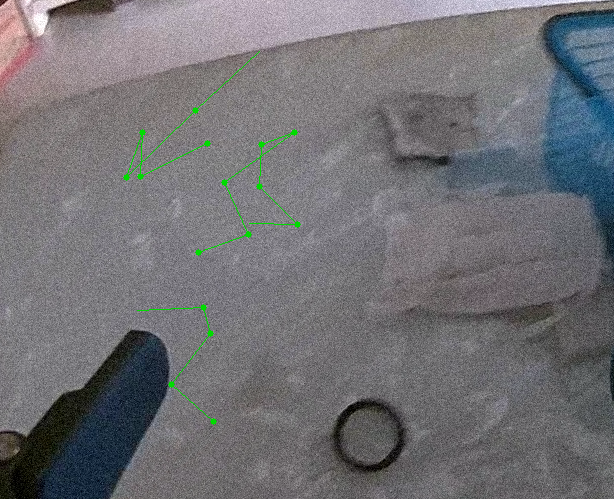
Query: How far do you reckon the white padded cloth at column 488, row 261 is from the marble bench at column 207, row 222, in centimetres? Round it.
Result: Around 22 cm.
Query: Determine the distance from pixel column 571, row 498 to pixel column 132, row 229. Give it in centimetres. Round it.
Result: Around 38 cm.
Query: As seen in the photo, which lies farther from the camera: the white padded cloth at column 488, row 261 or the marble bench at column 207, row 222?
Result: The marble bench.
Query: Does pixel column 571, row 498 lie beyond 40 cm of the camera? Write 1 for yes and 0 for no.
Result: 0
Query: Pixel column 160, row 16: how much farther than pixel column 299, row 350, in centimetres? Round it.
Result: Around 104 cm.
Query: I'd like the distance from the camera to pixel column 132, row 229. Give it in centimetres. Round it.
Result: Around 42 cm.
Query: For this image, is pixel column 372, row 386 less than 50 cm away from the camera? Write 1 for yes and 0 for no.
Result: 1
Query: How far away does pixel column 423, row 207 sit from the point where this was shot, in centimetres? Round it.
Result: Around 40 cm.
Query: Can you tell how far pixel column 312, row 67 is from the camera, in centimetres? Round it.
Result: Around 52 cm.
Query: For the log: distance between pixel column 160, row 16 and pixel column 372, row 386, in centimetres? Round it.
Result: Around 139 cm.
